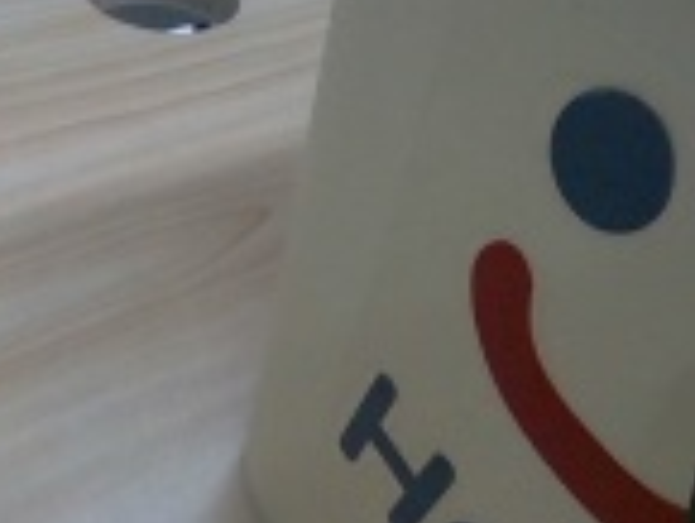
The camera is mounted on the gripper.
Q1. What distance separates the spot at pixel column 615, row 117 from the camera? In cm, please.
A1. 10.1

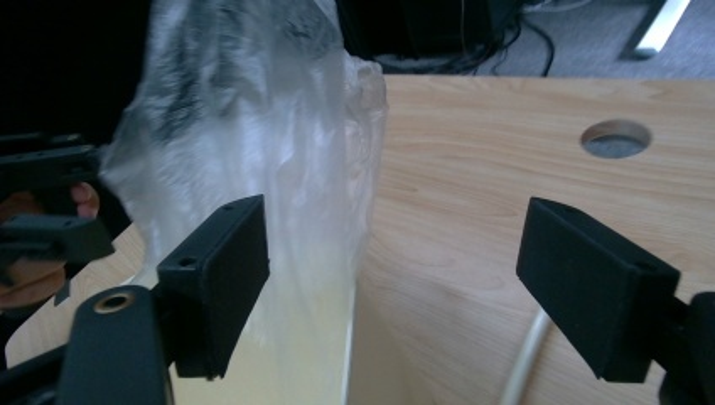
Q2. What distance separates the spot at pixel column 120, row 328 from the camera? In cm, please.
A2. 6.0

